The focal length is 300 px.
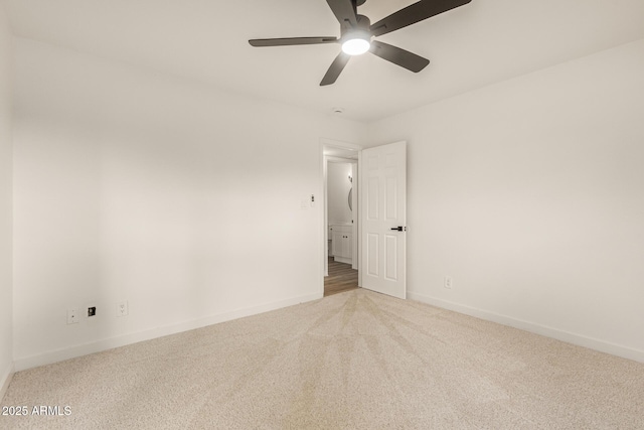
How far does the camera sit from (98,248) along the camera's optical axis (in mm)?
2492

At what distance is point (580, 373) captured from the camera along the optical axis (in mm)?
2145

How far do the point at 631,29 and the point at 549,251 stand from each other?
1.80 metres

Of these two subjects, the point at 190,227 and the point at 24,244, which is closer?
the point at 24,244

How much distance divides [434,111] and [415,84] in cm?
68

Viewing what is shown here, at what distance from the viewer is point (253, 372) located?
2.17 m

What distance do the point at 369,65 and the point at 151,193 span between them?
2.33 metres

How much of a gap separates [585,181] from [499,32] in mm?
1474

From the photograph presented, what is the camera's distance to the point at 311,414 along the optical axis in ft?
5.62

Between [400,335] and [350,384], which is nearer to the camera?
[350,384]

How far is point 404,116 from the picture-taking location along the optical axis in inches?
157

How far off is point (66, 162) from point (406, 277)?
3.73 metres

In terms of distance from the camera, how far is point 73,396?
1.89 meters

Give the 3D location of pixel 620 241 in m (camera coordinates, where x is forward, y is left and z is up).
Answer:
(2.40, -2.41, -0.21)

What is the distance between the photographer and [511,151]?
9.78ft

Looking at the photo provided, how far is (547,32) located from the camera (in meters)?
2.20

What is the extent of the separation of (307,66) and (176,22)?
1.08m

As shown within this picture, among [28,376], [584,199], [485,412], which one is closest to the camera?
[485,412]

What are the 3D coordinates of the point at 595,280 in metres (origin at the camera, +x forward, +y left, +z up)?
(2.51, -2.31, -0.55)

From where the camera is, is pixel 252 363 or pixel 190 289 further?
pixel 190 289

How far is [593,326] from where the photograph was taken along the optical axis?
253 centimetres

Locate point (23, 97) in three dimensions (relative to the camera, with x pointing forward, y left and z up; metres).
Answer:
(2.23, 2.24, 0.89)

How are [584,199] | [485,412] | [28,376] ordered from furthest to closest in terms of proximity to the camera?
[584,199], [28,376], [485,412]
